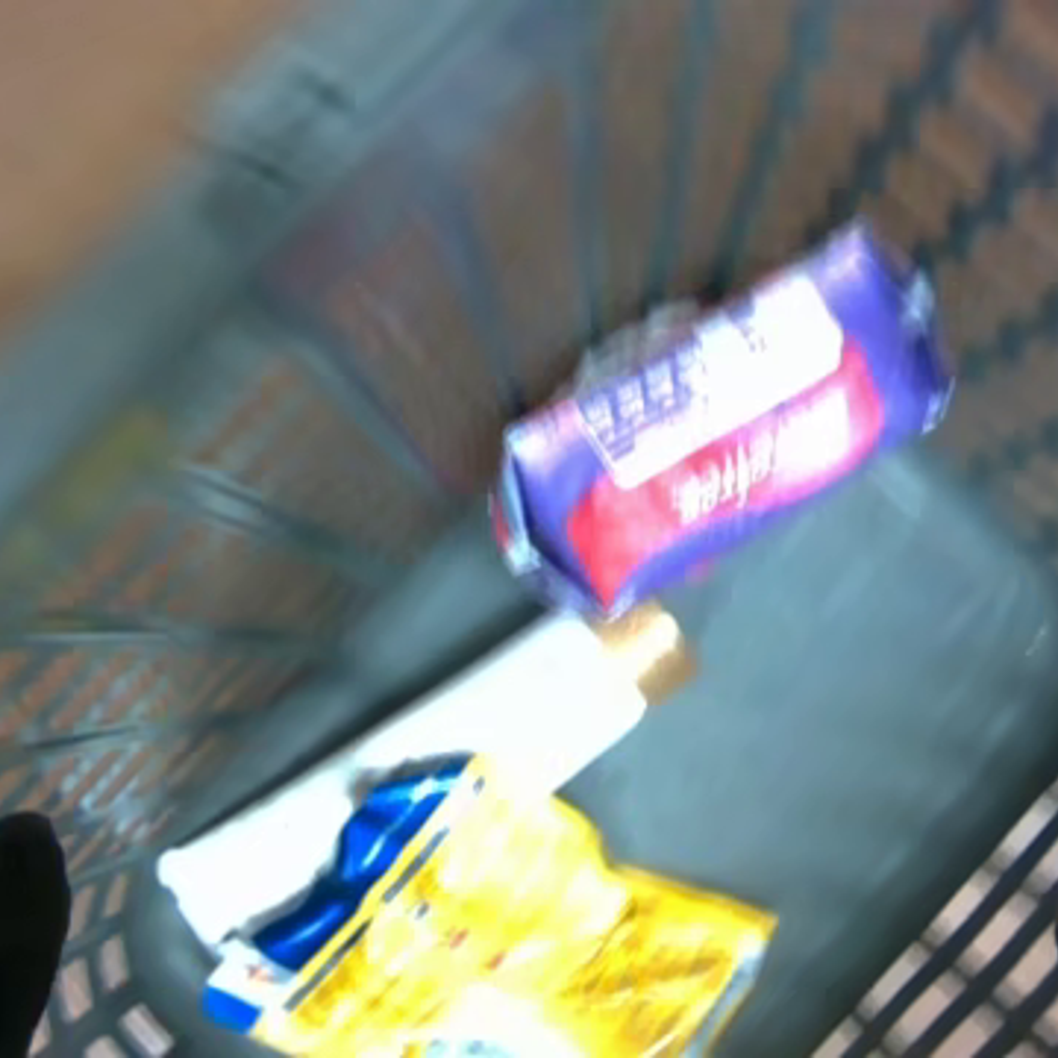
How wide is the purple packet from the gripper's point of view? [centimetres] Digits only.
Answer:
5.5
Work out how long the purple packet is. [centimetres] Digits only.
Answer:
13.9
